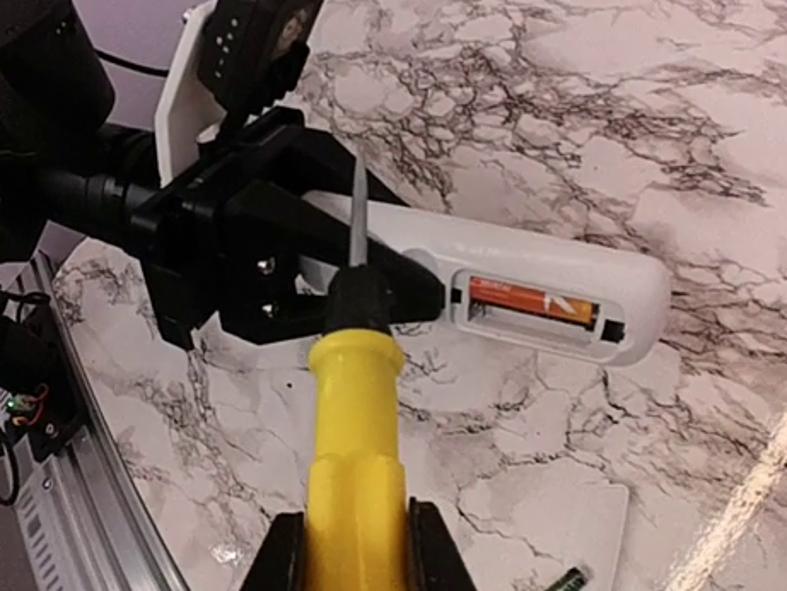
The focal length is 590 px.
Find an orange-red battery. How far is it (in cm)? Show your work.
Pixel: (531, 298)
Edges: (469, 288), (595, 316)
Size in pixels = sqrt((595 - 469)**2 + (316 - 288)**2) = 129 px
Physical size ~ 4.4 cm
Depth = focal length * physical size / size in pixels = 590 * 4.4 / 129 = 20.1 cm
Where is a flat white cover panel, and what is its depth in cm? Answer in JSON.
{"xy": [598, 530], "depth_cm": 22.5}
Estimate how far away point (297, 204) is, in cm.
20.5
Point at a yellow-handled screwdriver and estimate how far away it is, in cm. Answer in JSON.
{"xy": [352, 463], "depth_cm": 9.1}
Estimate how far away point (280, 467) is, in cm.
33.0
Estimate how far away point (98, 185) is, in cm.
24.1
